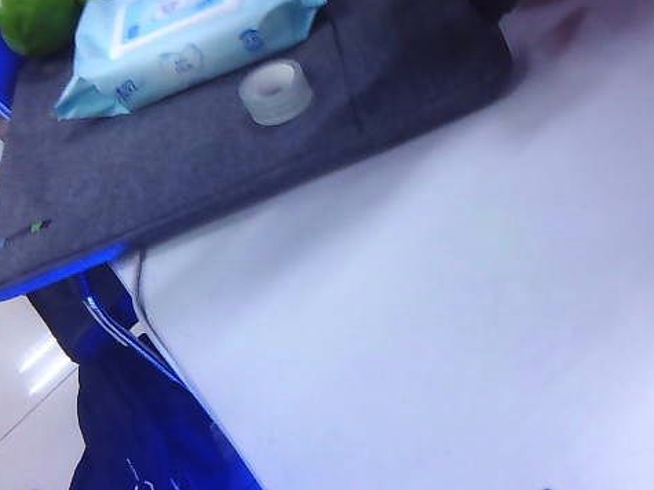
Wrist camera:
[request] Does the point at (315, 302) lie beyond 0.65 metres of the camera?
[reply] Nope.
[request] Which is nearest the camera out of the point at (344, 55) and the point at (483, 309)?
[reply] point at (483, 309)
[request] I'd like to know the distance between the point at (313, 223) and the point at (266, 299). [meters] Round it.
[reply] 0.06
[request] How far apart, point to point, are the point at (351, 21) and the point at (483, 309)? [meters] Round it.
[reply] 0.26
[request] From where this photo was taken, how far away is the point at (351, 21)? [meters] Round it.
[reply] 0.47
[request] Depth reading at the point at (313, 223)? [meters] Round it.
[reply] 0.40
